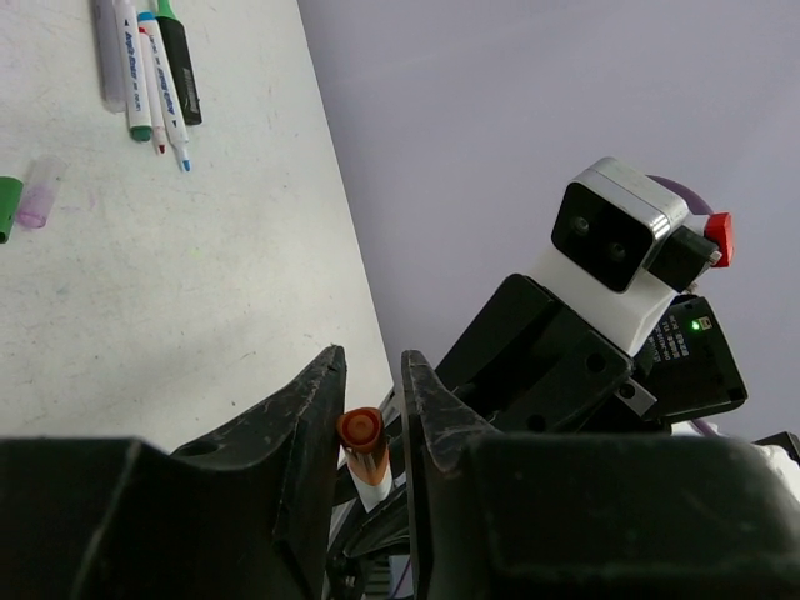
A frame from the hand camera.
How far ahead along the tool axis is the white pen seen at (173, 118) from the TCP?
9.7 inches along the approach axis.

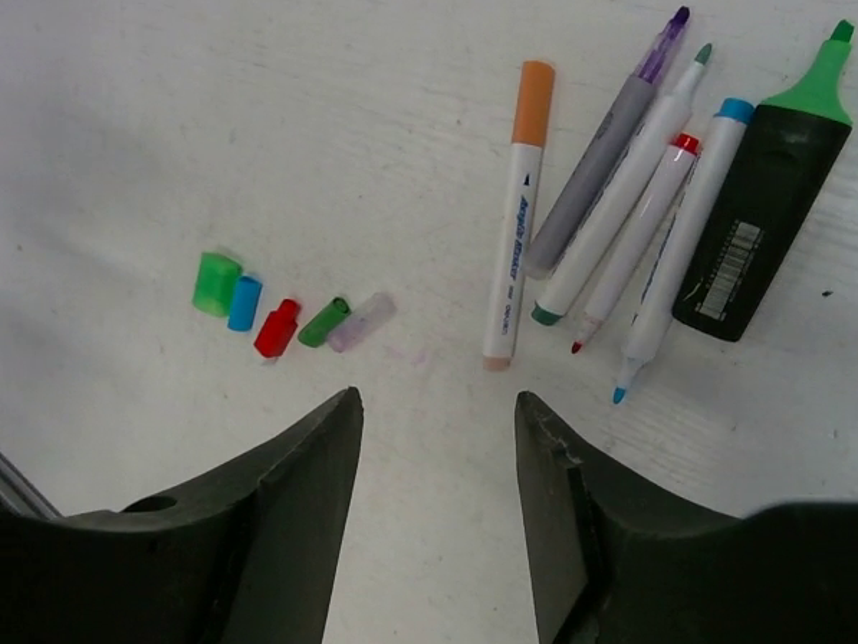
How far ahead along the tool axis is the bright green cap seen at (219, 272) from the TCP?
5.8 inches along the approach axis.

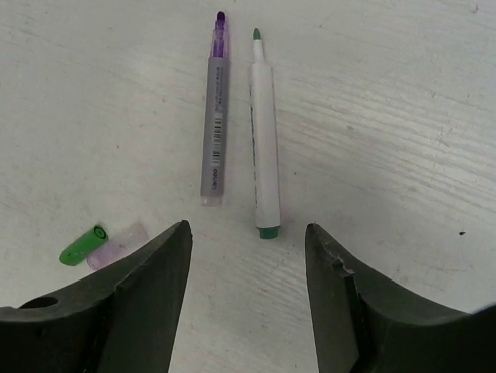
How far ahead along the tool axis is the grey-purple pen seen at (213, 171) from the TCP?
2.5 inches along the approach axis.

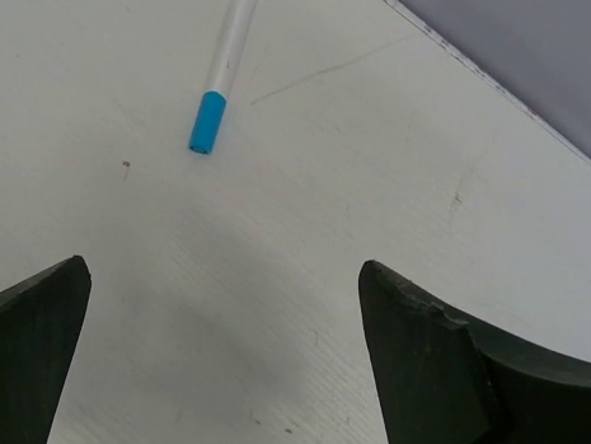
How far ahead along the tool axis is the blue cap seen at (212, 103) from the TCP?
4.9 inches along the approach axis.

